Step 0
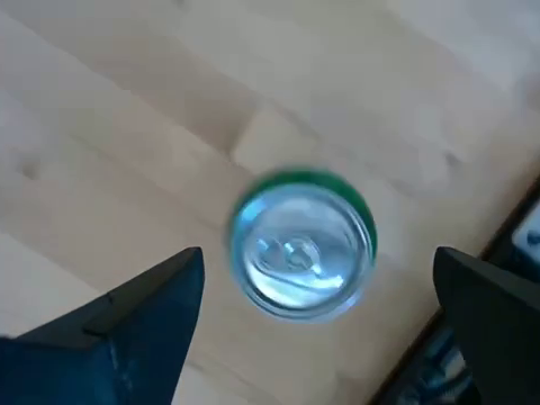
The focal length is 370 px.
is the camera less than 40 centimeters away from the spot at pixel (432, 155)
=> yes
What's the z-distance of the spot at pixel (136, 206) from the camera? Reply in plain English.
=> 28 centimeters or so.
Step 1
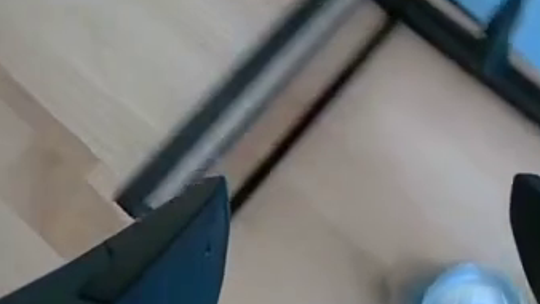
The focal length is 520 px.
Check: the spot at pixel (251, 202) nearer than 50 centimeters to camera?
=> yes
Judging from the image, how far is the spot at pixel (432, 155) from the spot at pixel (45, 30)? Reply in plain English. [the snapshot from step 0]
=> 29 centimeters or so.
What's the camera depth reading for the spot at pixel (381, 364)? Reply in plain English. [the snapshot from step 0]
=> I'd estimate 26 centimeters.
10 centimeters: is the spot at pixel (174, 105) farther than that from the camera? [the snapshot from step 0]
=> yes
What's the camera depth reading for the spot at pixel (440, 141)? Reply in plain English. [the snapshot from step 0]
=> Around 24 centimeters.
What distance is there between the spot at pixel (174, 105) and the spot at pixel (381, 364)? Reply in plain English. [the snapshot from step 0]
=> 24 centimeters
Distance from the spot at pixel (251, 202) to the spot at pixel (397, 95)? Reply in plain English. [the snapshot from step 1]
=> Just about 13 centimeters.
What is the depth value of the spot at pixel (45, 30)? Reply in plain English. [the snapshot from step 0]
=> Close to 27 centimeters.
